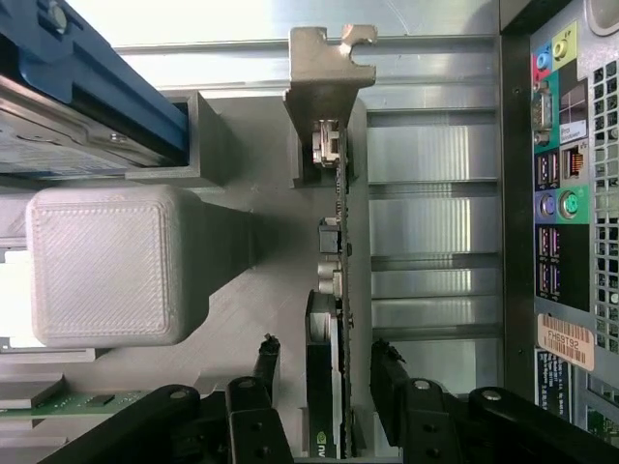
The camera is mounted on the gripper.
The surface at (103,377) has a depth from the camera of 8.1 inches.
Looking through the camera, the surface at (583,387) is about 7.4 inches away.
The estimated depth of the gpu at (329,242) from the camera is 5.4 inches.
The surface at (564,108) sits 6.6 inches from the camera.
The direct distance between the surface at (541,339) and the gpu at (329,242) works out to 5.2 inches.
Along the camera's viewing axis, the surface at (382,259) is 8.3 inches out.
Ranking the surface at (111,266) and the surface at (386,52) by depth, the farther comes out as the surface at (386,52).
